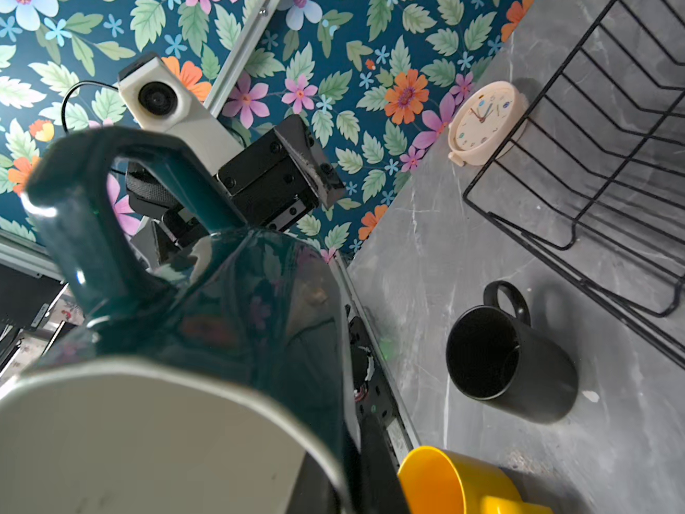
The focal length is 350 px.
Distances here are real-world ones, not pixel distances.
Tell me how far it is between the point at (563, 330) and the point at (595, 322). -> 3.1 cm.
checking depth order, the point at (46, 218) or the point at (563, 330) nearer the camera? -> The point at (46, 218).
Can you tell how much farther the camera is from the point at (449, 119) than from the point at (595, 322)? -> 41.1 cm.
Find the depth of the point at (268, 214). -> 27.0 cm.
